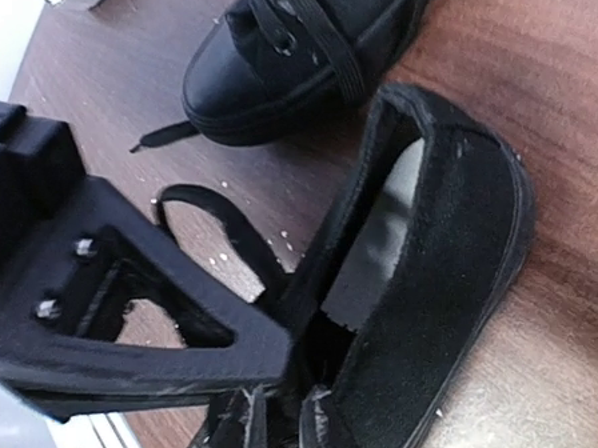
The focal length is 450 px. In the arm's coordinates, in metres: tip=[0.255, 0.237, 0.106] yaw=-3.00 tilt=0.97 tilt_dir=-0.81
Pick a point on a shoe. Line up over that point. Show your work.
Shoe: at (418, 251)
Spot straight below the gripper: (378, 376)
Error right in the image ≈ 0.019 m
Error up in the image ≈ 0.037 m
Image right, in the arm's axes = (cos(yaw), sin(yaw)) = (cos(-3.00), sin(-3.00)) = (-0.990, -0.141)
Image up, in the arm's axes = (-sin(yaw), cos(yaw)) = (0.141, -0.990)
Move = error right · image right + error up · image up = 0.019 · (-0.990, -0.141) + 0.037 · (0.141, -0.990) = (-0.014, -0.039) m
Goal = tip + move = (0.255, 0.237) + (-0.014, -0.039) = (0.241, 0.198) m
Length of the move = √((-0.014)² + (-0.039)²) = 0.041 m
Lined up to begin with (within 0.02 m)? 0.041 ≥ 0.02, so no
